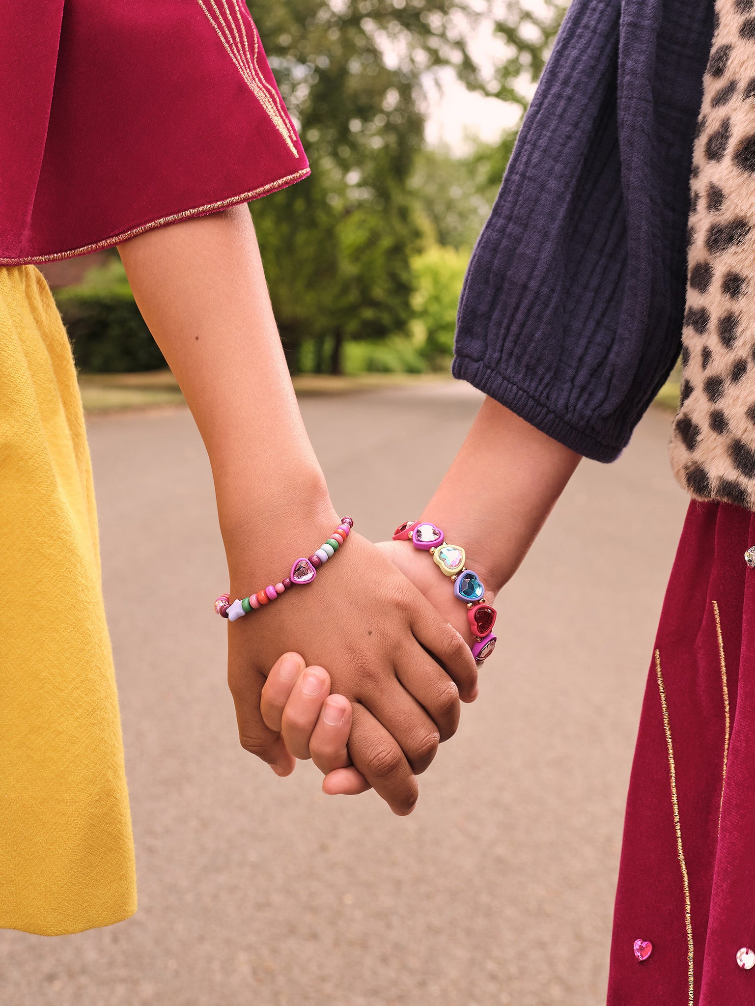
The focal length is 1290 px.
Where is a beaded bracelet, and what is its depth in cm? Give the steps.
Position in the image: (295, 578)
Endpoints: (223, 618), (353, 525)
Apparent size = √((353 - 223)² + (618 - 525)²) = 160 px
Actual size ≈ 5.4 cm
Depth = focal length × actual size / apparent size = 1290 × 5.4 / 160 = 43.5 cm
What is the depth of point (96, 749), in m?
0.410
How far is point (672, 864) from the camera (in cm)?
41.6
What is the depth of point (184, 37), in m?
0.433
